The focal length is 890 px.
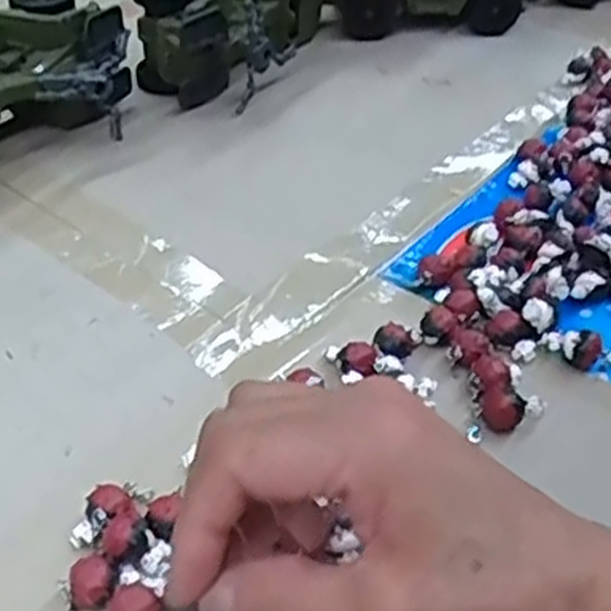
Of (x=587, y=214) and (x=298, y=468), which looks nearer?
(x=298, y=468)

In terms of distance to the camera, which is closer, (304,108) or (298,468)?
(298,468)

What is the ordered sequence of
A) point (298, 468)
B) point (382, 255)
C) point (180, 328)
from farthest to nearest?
1. point (382, 255)
2. point (180, 328)
3. point (298, 468)

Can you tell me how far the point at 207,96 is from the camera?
664 millimetres

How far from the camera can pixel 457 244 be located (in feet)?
1.755

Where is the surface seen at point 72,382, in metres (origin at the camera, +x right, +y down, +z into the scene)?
(-0.117, 0.039, 0.443)

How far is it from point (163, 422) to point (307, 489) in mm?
207

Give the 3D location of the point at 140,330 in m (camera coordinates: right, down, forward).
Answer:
(-0.088, 0.013, 0.475)

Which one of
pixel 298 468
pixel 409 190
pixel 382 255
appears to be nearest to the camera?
pixel 298 468

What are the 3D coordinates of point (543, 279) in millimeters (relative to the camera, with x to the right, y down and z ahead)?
(131, -14, 496)

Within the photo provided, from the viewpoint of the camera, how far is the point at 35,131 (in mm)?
620

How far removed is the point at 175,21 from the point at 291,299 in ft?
0.825

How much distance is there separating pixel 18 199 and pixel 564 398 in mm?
348

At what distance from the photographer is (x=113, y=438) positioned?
417 millimetres

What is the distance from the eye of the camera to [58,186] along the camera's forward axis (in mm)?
572

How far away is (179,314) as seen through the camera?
0.486 meters

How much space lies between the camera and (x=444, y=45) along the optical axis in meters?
0.768

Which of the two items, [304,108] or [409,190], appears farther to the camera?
[304,108]

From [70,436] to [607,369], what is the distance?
27.1cm

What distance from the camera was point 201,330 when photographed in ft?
1.569

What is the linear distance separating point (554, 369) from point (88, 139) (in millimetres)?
351

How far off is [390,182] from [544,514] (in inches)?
14.96

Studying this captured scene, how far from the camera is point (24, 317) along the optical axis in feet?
1.572
